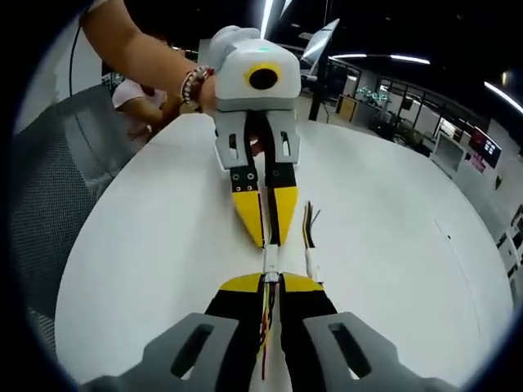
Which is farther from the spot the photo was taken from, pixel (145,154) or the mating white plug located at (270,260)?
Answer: Pixel (145,154).
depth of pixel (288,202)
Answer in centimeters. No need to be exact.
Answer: About 14cm.
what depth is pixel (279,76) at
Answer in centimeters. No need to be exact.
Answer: About 11cm.
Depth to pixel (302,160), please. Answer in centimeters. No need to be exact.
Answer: About 29cm.
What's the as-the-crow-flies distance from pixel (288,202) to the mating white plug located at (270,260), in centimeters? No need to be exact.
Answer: About 5cm.
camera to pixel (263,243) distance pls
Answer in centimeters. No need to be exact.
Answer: About 14cm.
